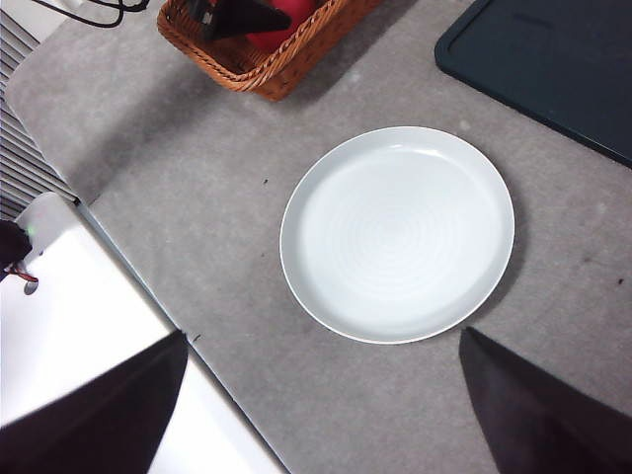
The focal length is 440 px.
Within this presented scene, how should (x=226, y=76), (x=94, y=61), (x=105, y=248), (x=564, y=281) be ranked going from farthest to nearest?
1. (x=94, y=61)
2. (x=105, y=248)
3. (x=226, y=76)
4. (x=564, y=281)

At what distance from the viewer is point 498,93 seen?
0.377 m

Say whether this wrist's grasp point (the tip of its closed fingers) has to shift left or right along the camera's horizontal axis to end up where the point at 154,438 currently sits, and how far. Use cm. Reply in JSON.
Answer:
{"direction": "left", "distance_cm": 4.0}

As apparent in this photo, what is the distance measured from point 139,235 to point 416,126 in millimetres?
296

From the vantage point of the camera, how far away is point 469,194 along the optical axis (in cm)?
35.6

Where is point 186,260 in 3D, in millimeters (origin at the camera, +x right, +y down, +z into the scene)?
(-132, 24, 429)

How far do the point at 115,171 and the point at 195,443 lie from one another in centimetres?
31.5

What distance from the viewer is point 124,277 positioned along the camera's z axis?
1.461 feet

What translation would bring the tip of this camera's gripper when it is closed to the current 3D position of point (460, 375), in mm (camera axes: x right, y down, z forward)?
(95, 68, 189)

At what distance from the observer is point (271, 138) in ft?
1.481

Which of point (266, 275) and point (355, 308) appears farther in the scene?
point (266, 275)

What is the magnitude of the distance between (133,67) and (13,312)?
0.325 metres

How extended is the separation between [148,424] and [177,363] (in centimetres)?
1.7

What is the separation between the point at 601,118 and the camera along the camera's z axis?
1.126 feet

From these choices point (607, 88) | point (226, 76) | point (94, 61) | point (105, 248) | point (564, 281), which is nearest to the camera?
point (564, 281)

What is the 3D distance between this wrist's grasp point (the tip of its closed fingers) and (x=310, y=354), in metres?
0.240

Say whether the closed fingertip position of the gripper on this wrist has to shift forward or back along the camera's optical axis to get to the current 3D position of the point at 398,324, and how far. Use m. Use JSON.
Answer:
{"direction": "forward", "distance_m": 0.211}

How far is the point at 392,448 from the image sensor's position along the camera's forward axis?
0.310 meters

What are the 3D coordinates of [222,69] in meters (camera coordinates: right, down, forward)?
(-0.095, -0.156, 0.420)

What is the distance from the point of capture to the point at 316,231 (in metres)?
0.388

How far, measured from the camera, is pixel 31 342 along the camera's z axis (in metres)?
0.453

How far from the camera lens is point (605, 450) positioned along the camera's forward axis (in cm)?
6.8

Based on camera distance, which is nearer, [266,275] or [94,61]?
[266,275]

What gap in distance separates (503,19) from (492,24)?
0.034 ft

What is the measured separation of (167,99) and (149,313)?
0.852 ft

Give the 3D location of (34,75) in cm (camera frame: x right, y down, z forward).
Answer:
(-42.0, -23.3, 64.7)

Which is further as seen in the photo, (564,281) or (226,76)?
(226,76)
